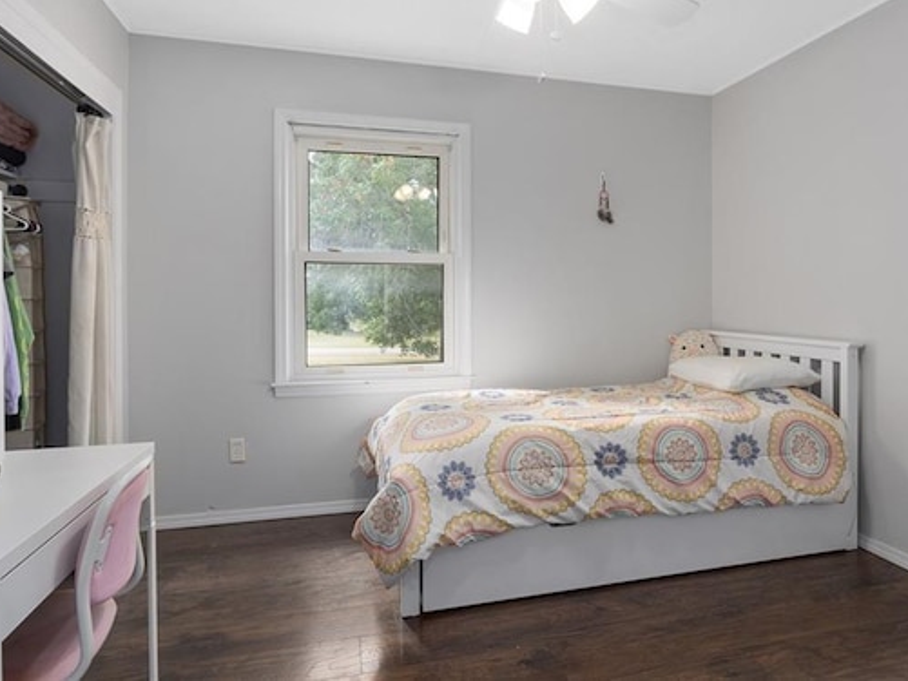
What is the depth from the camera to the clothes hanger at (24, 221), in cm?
254.9
